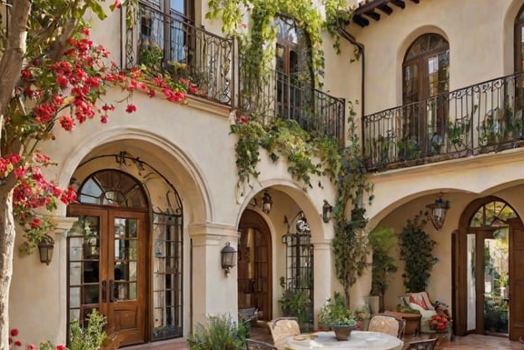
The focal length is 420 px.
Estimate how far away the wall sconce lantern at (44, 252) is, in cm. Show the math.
Edge pixels: (47, 234), (44, 264)
Physical size ≈ 36.5 cm
Apparent size = √((47 - 44)² + (264 - 234)²) = 30 px
Depth = focal length · physical size / apparent size = 420 · 36.5 / 30 = 511.0 cm
